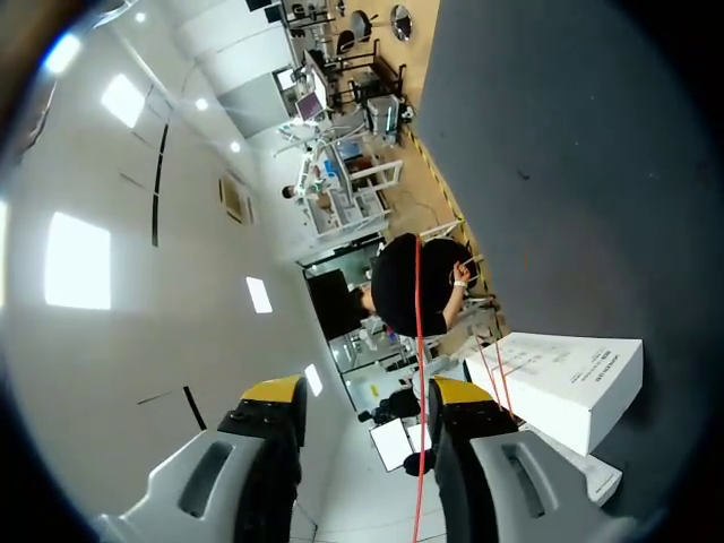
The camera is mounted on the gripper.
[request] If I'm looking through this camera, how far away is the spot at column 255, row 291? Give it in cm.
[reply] Looks like 350.2 cm.
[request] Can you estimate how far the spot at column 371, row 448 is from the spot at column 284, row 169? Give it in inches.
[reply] Close to 237.8 in.
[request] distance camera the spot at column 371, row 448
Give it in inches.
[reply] That's 143.9 in.
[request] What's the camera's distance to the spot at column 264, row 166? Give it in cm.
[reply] 471.1 cm from the camera.
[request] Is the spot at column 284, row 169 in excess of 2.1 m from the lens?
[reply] Yes.
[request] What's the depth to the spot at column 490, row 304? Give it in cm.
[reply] Looks like 192.1 cm.
